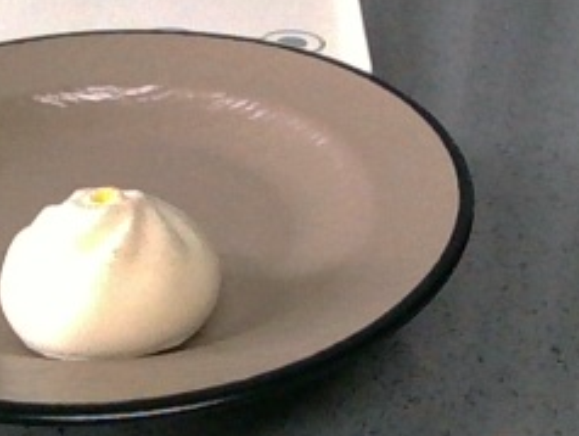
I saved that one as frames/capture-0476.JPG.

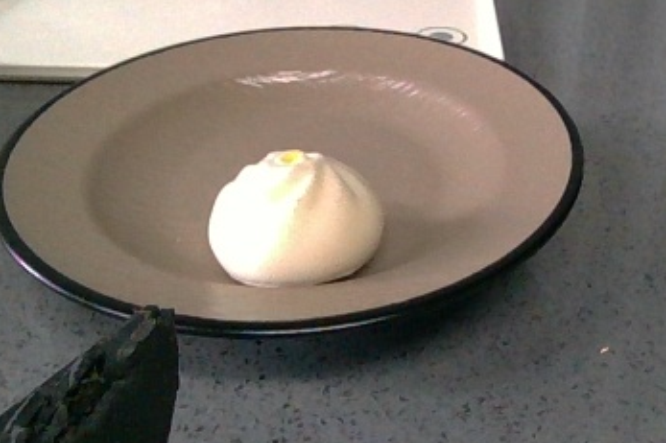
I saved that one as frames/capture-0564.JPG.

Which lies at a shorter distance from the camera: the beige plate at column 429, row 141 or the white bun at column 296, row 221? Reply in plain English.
The white bun is nearer the lens.

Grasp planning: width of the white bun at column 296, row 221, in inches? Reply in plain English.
2.2 inches

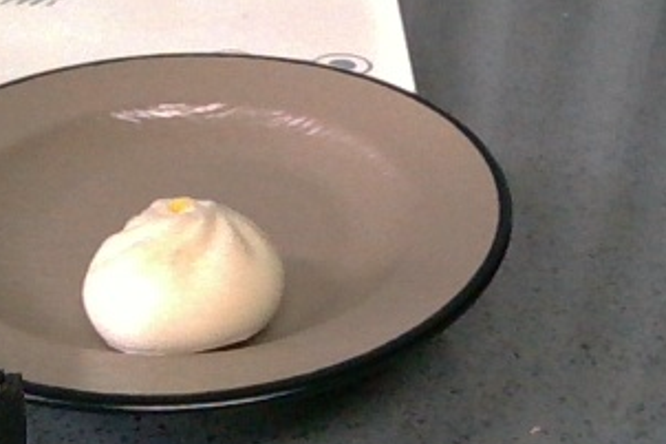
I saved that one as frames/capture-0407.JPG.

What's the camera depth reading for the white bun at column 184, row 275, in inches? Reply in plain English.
The white bun at column 184, row 275 sits about 9.4 inches away.

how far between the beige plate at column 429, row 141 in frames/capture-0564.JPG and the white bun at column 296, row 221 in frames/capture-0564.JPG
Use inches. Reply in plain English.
Looks like 5.0 inches.

